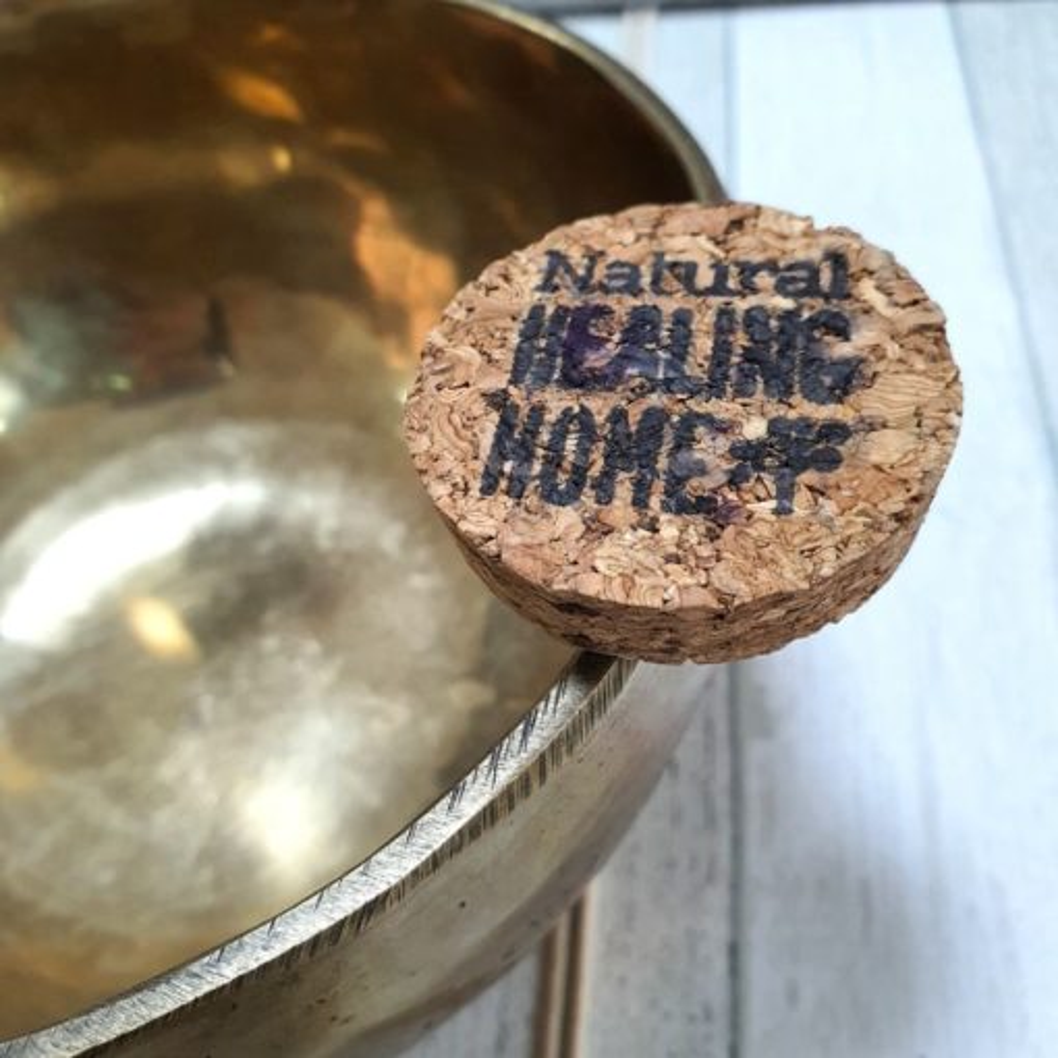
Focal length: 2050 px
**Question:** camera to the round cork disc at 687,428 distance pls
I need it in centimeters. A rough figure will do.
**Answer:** That's 17 cm.

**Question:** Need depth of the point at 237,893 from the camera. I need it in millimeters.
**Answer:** 203 mm, roughly.

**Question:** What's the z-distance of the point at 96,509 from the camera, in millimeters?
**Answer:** It's 244 mm away.

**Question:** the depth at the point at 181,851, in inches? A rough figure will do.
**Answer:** Looks like 8 in.

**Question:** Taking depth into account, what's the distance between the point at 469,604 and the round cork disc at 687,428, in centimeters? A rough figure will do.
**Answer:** ~6 cm

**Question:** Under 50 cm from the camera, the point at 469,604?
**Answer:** yes

